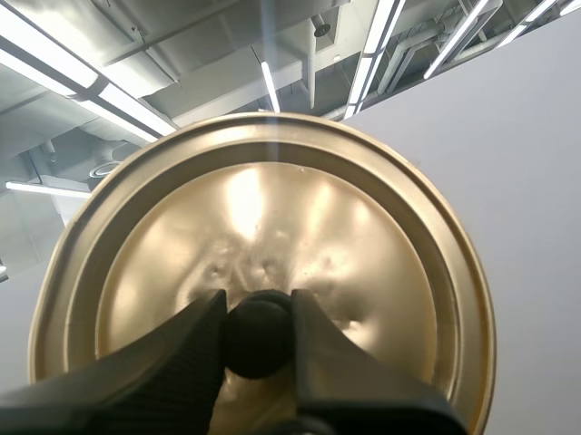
i need the depth for the spot at (x=24, y=97)
Answer:
2.09 metres.
Camera distance of the spot at (x=501, y=139)?
Answer:
0.36 metres.
Let me know the depth of the spot at (x=71, y=59).
Answer:
1.17 metres.
is the spot at (x=262, y=47) behind the spot at (x=552, y=321) depth-wise
Answer:
Yes.
